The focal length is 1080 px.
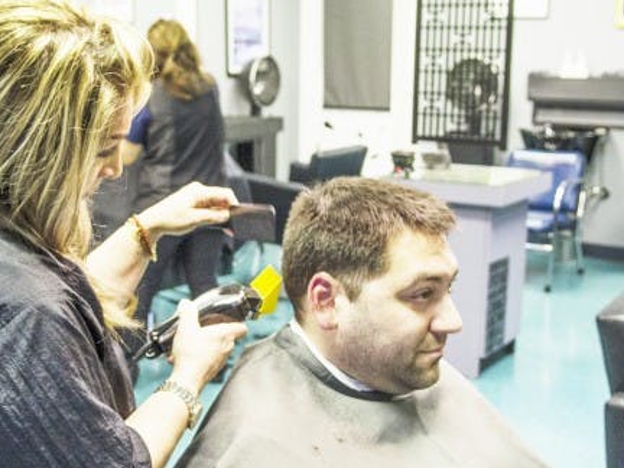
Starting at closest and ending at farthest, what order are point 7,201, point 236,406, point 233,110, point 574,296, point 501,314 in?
1. point 7,201
2. point 236,406
3. point 501,314
4. point 574,296
5. point 233,110

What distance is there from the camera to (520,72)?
671cm

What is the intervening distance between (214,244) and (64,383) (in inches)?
120

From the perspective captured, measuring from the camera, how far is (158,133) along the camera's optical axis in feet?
12.6

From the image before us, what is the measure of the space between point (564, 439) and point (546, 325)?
148 cm

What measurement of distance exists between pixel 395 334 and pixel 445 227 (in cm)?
17

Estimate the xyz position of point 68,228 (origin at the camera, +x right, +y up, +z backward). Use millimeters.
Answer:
(-253, 5, -1103)

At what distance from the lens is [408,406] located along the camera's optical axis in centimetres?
159

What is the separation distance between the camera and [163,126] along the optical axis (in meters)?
3.83

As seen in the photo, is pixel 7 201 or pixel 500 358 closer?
pixel 7 201

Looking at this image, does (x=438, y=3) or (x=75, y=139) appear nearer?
(x=75, y=139)

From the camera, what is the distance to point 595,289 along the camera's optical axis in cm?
584

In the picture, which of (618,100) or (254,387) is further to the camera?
(618,100)

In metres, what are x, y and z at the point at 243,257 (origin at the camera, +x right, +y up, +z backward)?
(-0.35, -0.12, -5.39)

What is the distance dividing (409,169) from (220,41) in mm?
3112

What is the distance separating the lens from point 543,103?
6.53 meters

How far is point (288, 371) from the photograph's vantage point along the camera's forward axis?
1534mm

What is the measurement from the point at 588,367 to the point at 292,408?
3.21m

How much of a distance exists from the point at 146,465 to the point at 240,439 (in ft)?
0.92

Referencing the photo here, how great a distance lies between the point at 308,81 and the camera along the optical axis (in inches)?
304

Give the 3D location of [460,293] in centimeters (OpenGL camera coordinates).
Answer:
(56, -23, -414)

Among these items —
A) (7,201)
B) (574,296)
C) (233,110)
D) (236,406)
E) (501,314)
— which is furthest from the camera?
(233,110)

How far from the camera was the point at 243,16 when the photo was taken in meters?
7.14
